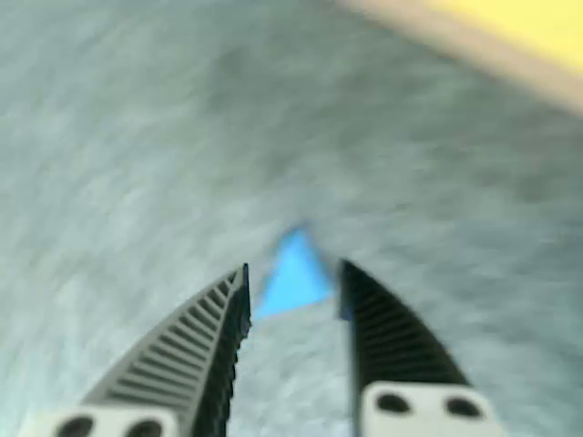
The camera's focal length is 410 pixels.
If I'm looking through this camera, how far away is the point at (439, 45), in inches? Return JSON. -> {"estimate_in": 5.3}
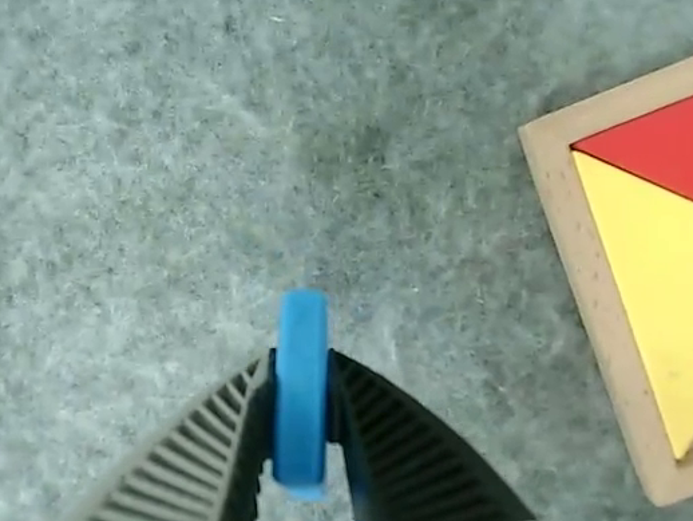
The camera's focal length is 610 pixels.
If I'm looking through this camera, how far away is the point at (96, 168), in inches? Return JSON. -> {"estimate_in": 6.6}
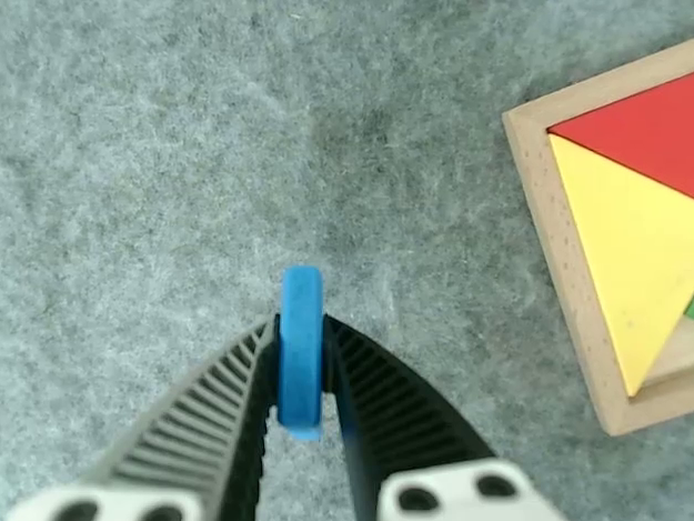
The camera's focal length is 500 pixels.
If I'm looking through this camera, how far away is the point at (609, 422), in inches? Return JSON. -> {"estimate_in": 6.7}
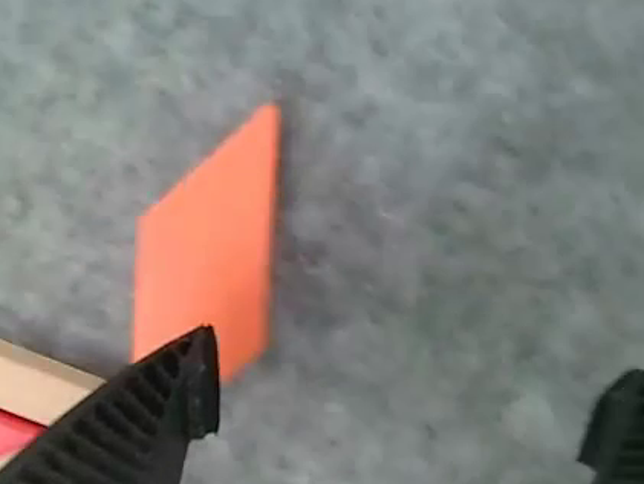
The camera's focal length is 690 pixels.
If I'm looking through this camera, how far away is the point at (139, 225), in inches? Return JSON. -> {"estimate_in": 5.6}
